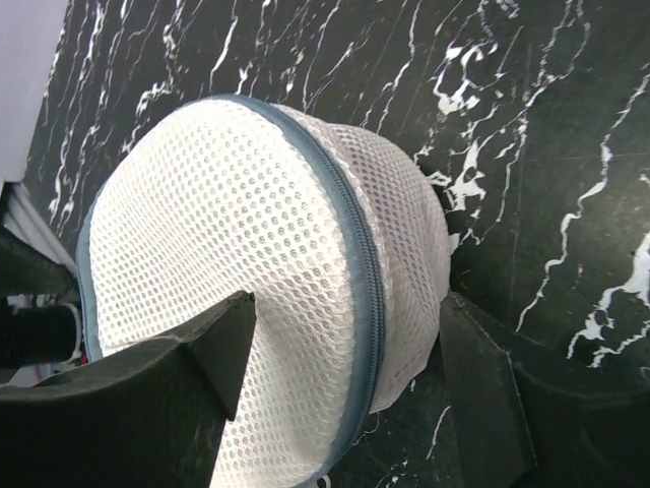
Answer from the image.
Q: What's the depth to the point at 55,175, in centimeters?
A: 59.3
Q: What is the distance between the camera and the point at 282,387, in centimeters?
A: 15.7
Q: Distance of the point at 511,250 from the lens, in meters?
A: 0.225
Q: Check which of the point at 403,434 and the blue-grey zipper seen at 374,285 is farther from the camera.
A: point at 403,434
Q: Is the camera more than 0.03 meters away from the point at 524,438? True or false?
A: True
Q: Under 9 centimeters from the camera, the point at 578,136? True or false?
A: False
